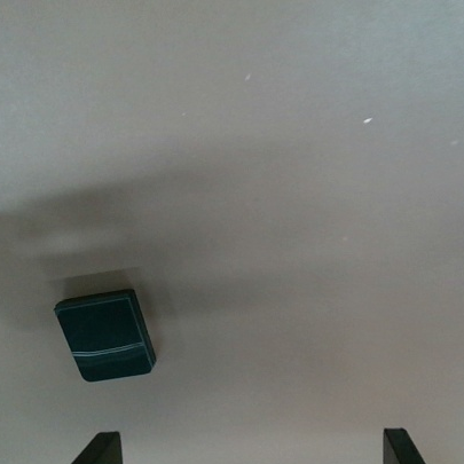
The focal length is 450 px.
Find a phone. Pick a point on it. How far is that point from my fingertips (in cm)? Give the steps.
Where the fingertips would meet: pixel (253, 438), depth ≈ 16.4 cm
Phone: pixel (105, 333), depth ≈ 40.1 cm
Forward = object depth - fingertip depth = 40.1 - 16.4 = 23.7 cm
Right of the fingertips ≈ -14.9 cm
Down from the fingertips ≈ -0.8 cm
Straight-line distance = √(forward² + right² + down²) = √(23.7² + (-14.9)² + (-0.8)²) = 28.0 cm
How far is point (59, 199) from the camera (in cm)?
37.2
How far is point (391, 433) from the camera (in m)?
0.141
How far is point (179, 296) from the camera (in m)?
0.405
